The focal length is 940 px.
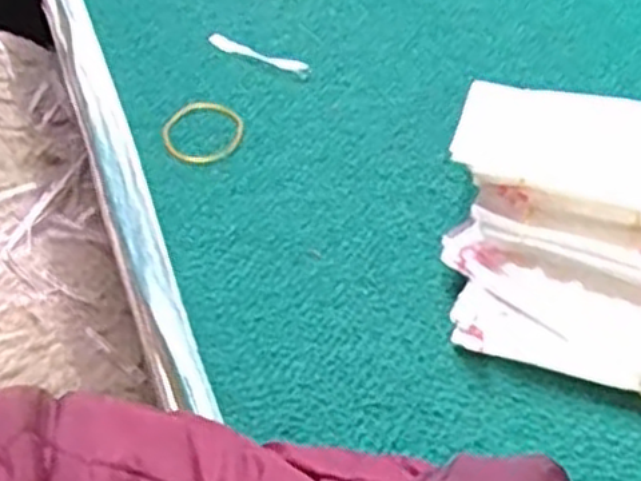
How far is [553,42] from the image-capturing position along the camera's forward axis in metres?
0.526

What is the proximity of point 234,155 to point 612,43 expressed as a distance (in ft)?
0.716

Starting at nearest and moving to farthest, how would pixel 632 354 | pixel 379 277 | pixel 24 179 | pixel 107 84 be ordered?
pixel 632 354 → pixel 379 277 → pixel 107 84 → pixel 24 179

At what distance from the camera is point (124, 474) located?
0.929 ft

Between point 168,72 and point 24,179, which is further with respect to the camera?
point 24,179

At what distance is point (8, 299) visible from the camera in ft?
2.104

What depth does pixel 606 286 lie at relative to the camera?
39.0cm

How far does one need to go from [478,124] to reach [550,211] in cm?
5.0

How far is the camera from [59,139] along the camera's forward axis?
75.9 centimetres

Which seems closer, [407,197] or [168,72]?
[407,197]

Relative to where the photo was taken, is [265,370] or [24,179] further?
[24,179]

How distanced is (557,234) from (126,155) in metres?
0.213

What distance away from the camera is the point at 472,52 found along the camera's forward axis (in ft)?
1.719

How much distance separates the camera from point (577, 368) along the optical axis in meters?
0.377

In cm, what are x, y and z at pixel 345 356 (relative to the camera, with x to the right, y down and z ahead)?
(1.0, 4.8, 39.1)

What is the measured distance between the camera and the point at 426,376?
383 millimetres

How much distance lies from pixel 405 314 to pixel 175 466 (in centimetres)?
14.6

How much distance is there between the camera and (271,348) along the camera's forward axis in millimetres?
395

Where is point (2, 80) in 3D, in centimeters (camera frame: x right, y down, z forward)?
(-27.3, -13.7, 79.5)

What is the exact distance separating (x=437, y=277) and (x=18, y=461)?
20.3 cm

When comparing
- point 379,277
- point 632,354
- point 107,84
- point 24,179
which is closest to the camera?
point 632,354

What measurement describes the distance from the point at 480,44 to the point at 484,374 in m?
0.220

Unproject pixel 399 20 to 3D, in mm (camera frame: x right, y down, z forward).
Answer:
(46, -127, 543)
